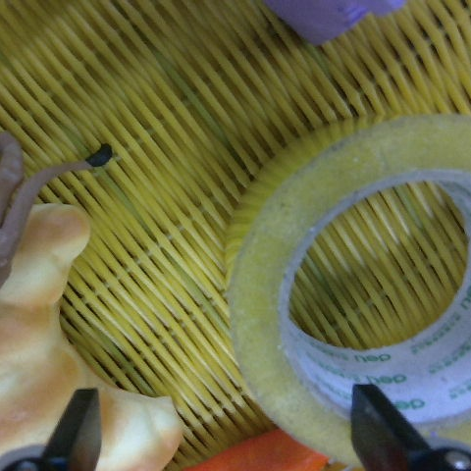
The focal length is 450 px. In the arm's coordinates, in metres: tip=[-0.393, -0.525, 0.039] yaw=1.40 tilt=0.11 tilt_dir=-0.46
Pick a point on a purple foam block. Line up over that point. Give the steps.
Purple foam block: at (335, 15)
Where the gripper would land: (221, 362)
Offset right in the picture ≈ 0.031 m
Offset up in the picture ≈ 0.125 m
Picture right, in the arm's axes = (cos(yaw), sin(yaw)) = (cos(1.40), sin(1.40)) = (0.170, 0.985)
Picture up, in the arm's axes = (-sin(yaw), cos(yaw)) = (-0.985, 0.170)
Move = offset right × picture right + offset up × picture up = 0.031 × (0.170, 0.985) + 0.125 × (-0.985, 0.170) = (-0.118, 0.052) m
New position = tip + move = (-0.393, -0.525) + (-0.118, 0.052) = (-0.511, -0.473) m
Distance to move = √((-0.118)² + 0.052²) = 0.129 m
Lined up to begin with (within 0.02 m)? 0.129 ≥ 0.02, so no
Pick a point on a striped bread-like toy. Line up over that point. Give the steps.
Striped bread-like toy: at (12, 335)
Where the gripper would land: (221, 362)
Offset right in the picture ≈ -0.072 m
Offset up in the picture ≈ 0.026 m
Picture right, in the arm's axes = (cos(yaw), sin(yaw)) = (cos(1.40), sin(1.40)) = (0.170, 0.985)
Picture up, in the arm's axes = (-sin(yaw), cos(yaw)) = (-0.985, 0.170)
Move = offset right × picture right + offset up × picture up = -0.072 × (0.170, 0.985) + 0.026 × (-0.985, 0.170) = (-0.038, -0.067) m
New position = tip + move = (-0.393, -0.525) + (-0.038, -0.067) = (-0.431, -0.592) m
Distance to move = √((-0.038)² + (-0.067)²) = 0.077 m
Lined up to begin with (within 0.02 m)? 0.077 ≥ 0.02, so no
